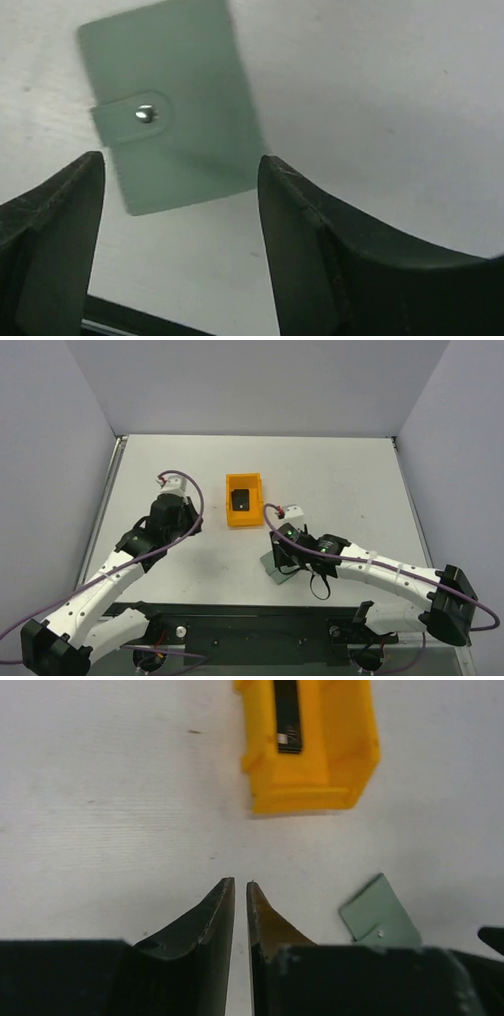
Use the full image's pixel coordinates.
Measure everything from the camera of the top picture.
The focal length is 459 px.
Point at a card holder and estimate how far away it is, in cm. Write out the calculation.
Position in the image: (174, 101)
Edges: (147, 7), (196, 203)
Apparent size = √((196 − 147)² + (203 − 7)²) = 202 px
Real size ≈ 11.0 cm
Depth = focal length × real size ÷ apparent size = 459 × 11.0 ÷ 202 = 25.0 cm
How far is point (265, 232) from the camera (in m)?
0.14
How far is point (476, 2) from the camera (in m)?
0.23
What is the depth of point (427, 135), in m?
0.24
